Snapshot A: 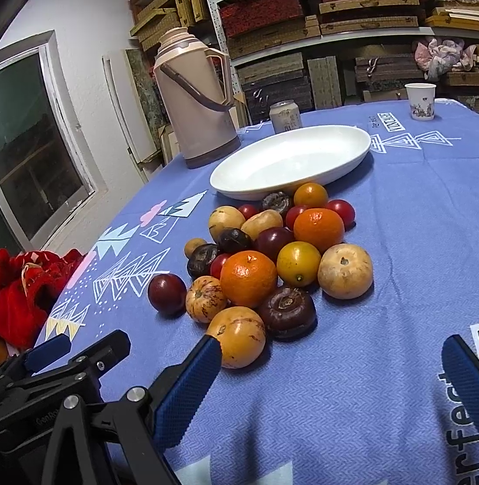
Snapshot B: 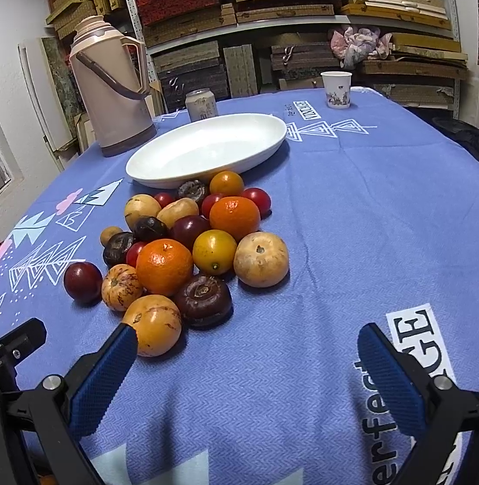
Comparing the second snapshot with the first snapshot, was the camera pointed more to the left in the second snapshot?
no
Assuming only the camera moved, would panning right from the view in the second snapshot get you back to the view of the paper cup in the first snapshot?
no
